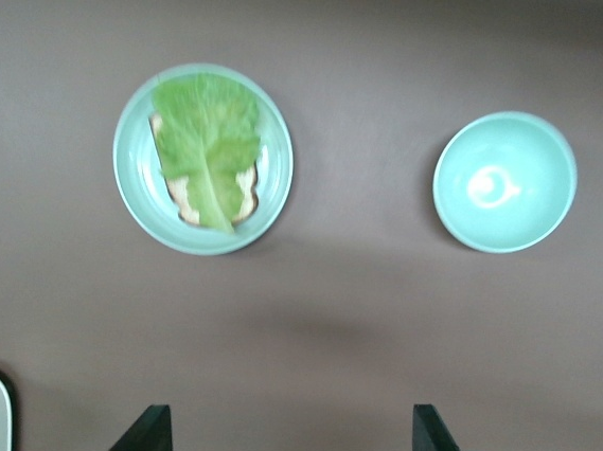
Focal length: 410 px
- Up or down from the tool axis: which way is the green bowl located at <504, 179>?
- up
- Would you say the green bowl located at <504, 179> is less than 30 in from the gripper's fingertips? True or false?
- true
